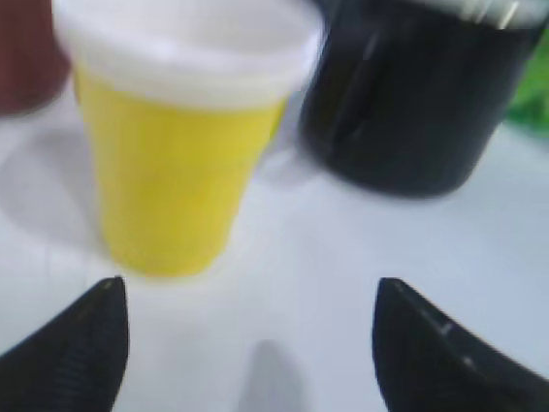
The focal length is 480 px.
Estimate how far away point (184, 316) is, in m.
0.159
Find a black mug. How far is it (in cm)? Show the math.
Pixel: (413, 94)
Edges: (334, 21), (507, 105)
Size in pixels = √((507 − 334)² + (105 − 21)²) = 192 px
Actual size ≈ 8.3 cm
Depth = focal length × actual size / size in pixels = 480 × 8.3 / 192 = 20.8 cm
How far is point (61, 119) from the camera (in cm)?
23.3
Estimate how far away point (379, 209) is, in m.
0.223
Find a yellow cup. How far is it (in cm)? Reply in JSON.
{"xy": [181, 171], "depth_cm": 13.2}
